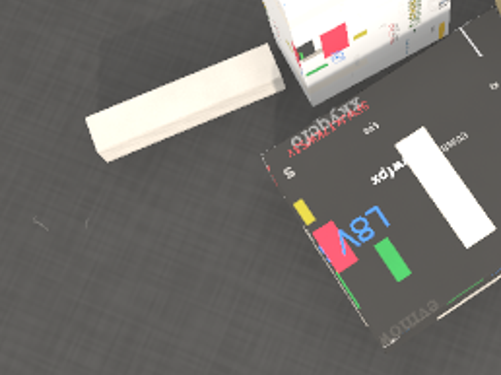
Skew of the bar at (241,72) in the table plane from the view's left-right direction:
21°
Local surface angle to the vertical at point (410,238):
90°
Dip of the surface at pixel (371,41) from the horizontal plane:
90°
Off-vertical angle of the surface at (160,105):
90°
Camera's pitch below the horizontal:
74°
